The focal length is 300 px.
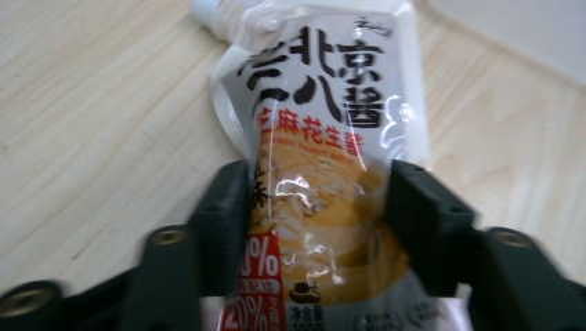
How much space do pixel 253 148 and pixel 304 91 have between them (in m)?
0.023

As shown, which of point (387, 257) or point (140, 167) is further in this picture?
point (140, 167)

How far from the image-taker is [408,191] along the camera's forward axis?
0.077m

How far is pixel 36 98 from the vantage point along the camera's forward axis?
121mm

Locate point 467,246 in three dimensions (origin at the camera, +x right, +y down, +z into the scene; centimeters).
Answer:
(3.9, 1.8, 6.6)

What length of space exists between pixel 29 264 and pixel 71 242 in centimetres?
1.3

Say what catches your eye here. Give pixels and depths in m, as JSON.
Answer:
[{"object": "white spouted sauce pouch", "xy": [321, 171], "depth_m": 0.084}]

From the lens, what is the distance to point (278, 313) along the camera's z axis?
0.082 metres

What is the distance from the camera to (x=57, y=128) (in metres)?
0.117

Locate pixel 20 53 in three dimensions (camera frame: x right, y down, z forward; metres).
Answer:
(-0.118, -0.049, 0.129)

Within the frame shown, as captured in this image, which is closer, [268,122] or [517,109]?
[268,122]

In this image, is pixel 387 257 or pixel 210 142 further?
pixel 210 142

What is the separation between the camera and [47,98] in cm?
12.2

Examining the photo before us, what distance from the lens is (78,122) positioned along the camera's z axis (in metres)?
0.119

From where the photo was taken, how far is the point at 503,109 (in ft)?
0.429

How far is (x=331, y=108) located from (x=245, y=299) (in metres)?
0.058

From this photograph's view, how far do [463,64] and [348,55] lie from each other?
0.246 feet

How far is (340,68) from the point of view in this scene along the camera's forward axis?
0.094 metres
